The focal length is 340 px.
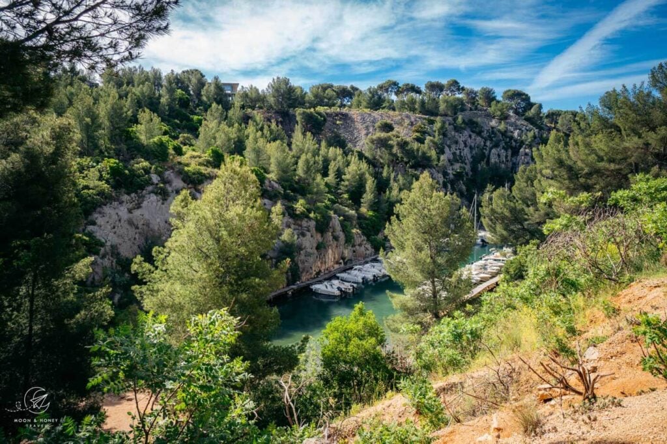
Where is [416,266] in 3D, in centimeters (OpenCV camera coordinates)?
(388, 208, 1603)

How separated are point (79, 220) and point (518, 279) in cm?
2293

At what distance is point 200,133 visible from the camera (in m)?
39.4

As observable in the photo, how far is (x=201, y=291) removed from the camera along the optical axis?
1096 cm

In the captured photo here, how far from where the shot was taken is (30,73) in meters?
5.64

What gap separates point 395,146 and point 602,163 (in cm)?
4643

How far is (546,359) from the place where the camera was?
19.3 ft

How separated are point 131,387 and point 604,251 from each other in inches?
427

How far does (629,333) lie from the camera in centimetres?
546

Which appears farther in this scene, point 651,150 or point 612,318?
point 651,150

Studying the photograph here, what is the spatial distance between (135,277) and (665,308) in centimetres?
2721

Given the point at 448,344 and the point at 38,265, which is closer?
the point at 448,344

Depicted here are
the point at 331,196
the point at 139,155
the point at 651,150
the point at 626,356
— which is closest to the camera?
the point at 626,356

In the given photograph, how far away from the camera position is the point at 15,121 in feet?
34.4

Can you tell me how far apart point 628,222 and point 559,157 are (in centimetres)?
2157

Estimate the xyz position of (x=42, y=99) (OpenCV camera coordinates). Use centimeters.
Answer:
(-512, -216, 604)

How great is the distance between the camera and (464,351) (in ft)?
29.2

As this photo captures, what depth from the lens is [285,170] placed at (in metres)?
42.2

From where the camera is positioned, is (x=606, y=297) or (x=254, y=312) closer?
(x=606, y=297)

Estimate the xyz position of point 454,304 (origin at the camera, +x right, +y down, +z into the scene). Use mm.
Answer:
(5621, 3812, 15875)

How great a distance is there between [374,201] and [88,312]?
140ft

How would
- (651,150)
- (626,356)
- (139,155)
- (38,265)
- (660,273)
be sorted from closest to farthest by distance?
(626,356), (660,273), (38,265), (651,150), (139,155)

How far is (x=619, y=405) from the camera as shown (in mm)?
3949
